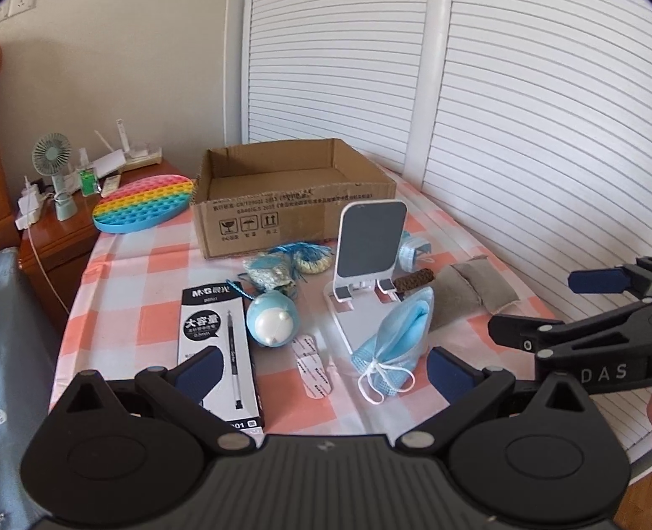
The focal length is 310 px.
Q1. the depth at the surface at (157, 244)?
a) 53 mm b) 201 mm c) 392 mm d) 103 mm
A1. c) 392 mm

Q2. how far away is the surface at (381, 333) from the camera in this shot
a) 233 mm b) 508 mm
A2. a) 233 mm

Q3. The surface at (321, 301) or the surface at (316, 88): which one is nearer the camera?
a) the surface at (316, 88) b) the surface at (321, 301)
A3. b) the surface at (321, 301)

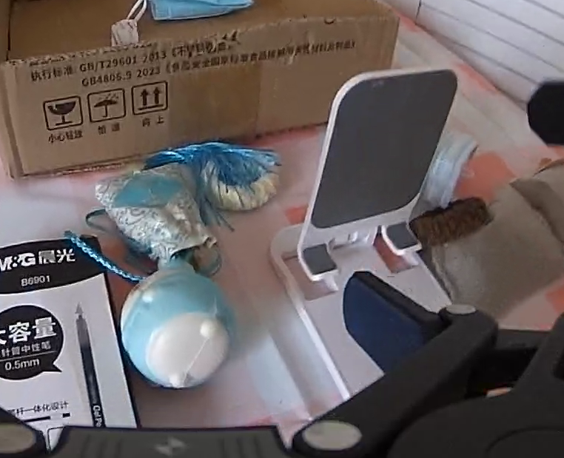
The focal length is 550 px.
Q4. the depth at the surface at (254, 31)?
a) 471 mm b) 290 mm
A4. b) 290 mm

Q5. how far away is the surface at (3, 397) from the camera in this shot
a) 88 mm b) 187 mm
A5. b) 187 mm

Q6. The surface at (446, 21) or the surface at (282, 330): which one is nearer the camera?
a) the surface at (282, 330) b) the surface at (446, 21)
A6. a) the surface at (282, 330)

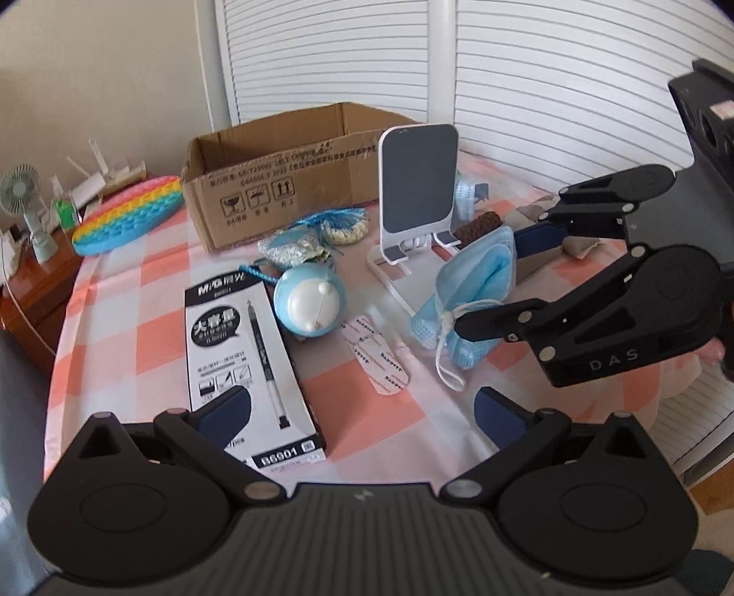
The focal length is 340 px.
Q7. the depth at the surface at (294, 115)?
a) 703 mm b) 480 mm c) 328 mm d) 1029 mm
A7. b) 480 mm

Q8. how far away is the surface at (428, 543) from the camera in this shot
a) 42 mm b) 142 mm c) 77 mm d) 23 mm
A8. a) 42 mm

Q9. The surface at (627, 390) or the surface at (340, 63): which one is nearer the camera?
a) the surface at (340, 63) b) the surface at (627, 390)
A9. b) the surface at (627, 390)

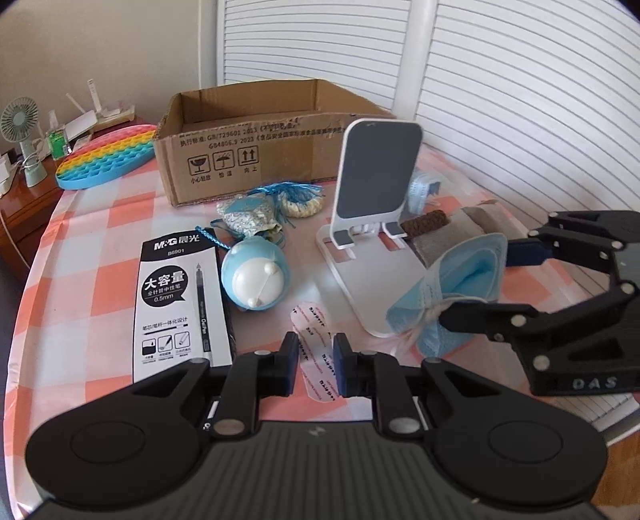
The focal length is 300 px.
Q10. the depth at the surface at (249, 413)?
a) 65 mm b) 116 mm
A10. a) 65 mm

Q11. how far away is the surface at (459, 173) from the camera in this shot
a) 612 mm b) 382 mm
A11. b) 382 mm

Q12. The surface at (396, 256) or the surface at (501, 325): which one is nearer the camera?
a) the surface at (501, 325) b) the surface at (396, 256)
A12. a) the surface at (501, 325)

